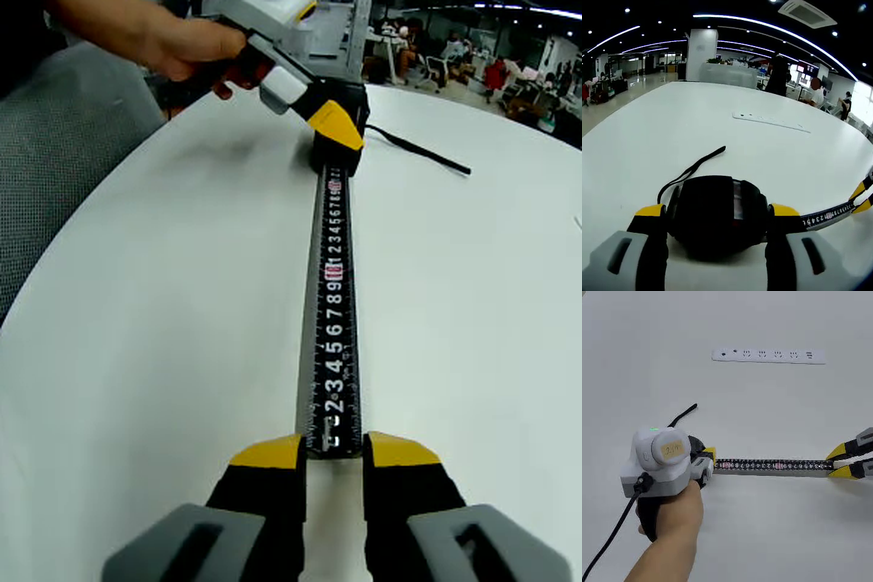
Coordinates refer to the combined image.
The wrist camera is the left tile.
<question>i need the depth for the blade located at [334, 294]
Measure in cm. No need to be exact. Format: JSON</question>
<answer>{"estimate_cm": 17}</answer>
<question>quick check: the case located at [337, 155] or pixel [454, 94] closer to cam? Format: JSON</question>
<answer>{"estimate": "case located at [337, 155]"}</answer>
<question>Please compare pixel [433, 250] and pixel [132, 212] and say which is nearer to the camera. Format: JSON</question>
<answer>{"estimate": "pixel [433, 250]"}</answer>
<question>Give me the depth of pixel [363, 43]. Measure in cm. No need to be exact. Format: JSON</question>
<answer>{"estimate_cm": 83}</answer>
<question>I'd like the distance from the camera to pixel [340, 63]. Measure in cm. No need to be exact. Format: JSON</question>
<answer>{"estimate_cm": 96}</answer>
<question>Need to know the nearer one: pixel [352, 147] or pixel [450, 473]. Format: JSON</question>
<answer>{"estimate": "pixel [450, 473]"}</answer>
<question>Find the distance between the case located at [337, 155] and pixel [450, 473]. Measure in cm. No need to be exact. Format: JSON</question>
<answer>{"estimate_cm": 26}</answer>
